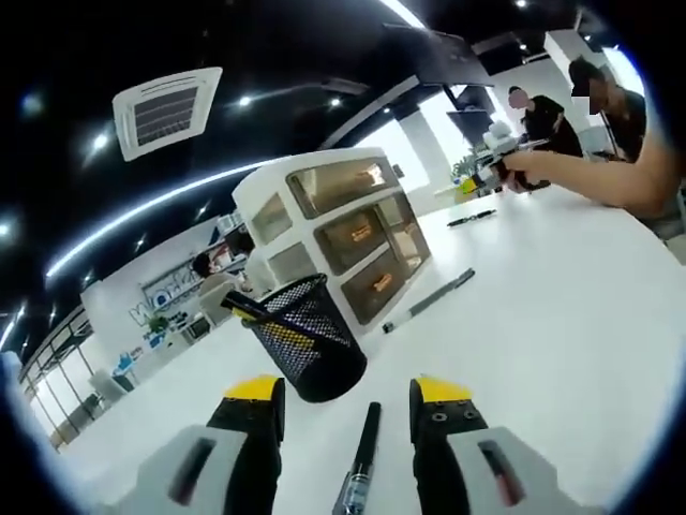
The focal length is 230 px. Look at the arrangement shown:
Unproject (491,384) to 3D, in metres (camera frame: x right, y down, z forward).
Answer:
(0.096, 0.075, 0.116)

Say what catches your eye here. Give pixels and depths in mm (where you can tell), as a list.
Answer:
- white counter [556,322]
- black mesh pen cup [307,341]
- dark marker [429,302]: 261 mm

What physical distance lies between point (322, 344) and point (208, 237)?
5021 millimetres

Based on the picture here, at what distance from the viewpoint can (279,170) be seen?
0.752 ft

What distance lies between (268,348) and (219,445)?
0.138 m

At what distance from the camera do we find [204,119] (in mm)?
1490

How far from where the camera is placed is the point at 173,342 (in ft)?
5.691

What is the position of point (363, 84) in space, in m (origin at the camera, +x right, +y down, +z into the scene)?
(0.261, -3.082, 2.786)

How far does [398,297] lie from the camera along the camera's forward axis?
0.314 metres

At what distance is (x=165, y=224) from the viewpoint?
131.46 inches

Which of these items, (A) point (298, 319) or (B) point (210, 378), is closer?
(A) point (298, 319)

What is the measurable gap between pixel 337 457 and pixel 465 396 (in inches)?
4.04

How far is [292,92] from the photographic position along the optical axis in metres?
2.293

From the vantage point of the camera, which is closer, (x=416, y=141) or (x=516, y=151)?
(x=516, y=151)

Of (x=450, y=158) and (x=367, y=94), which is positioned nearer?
(x=367, y=94)

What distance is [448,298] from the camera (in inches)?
9.81

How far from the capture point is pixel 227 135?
2.408 m

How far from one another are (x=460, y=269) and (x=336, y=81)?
138.58 inches
